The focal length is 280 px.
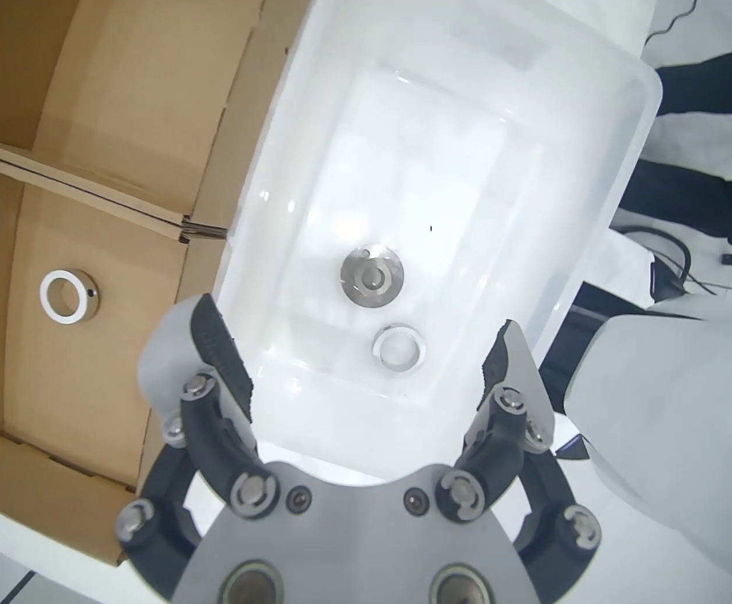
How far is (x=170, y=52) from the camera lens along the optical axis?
211 millimetres

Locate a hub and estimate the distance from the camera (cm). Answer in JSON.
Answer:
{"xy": [371, 276], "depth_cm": 23.0}

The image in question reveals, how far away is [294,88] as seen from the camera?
0.223 m

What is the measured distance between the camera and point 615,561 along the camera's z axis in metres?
1.174

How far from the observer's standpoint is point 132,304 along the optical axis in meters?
0.243

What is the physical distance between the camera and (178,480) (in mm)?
69

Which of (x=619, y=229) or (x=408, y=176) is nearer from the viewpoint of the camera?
(x=408, y=176)

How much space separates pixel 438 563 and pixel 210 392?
66mm

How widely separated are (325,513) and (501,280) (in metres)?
0.253

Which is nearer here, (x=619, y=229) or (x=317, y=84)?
(x=317, y=84)

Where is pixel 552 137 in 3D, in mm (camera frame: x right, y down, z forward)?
(165, -146, 241)

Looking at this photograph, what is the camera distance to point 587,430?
29.6 cm

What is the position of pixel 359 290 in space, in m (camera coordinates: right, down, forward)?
(-0.005, -0.010, 0.232)

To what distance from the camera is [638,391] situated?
253 mm

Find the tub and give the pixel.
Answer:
(644,106)

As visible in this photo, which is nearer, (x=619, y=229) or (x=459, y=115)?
(x=459, y=115)

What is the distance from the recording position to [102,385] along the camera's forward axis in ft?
0.835

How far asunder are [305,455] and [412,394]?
0.129 metres

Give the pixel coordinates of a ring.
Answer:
[399, 349]

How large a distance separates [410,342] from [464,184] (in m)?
0.148
